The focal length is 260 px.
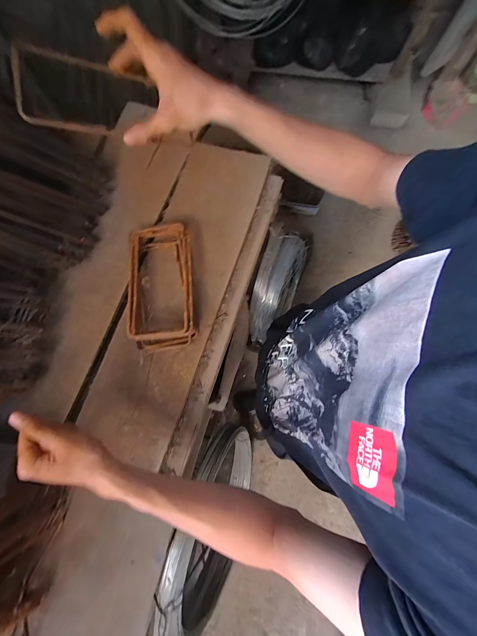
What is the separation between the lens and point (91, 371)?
47.1 cm

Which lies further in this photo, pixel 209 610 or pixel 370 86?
pixel 370 86

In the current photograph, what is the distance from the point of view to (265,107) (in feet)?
1.07

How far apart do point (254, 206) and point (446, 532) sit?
511mm

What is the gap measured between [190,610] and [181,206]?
1192mm

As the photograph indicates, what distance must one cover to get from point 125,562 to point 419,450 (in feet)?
1.55

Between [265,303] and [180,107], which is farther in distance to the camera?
[265,303]

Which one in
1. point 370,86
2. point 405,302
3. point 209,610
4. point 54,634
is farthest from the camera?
point 370,86

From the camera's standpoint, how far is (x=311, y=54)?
1.57m

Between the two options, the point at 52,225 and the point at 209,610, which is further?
the point at 209,610

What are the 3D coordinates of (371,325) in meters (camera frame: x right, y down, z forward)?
(0.136, 0.008, 0.270)

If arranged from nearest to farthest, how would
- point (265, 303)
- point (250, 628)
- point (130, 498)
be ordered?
point (130, 498) < point (265, 303) < point (250, 628)

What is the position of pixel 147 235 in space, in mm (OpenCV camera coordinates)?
(-165, -149, 478)

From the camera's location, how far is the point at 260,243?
1.701 ft

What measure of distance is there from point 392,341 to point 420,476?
10.6cm

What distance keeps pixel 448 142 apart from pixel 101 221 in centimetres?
234.1

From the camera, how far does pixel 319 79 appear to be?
168.7cm

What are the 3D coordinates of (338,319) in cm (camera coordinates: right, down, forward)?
(12.8, 0.2, 33.7)

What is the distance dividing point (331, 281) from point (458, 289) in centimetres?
136.7

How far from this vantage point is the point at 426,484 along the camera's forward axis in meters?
0.17

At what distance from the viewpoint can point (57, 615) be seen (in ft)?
1.26

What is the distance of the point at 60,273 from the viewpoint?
0.48m

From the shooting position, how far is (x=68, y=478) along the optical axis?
0.30 metres
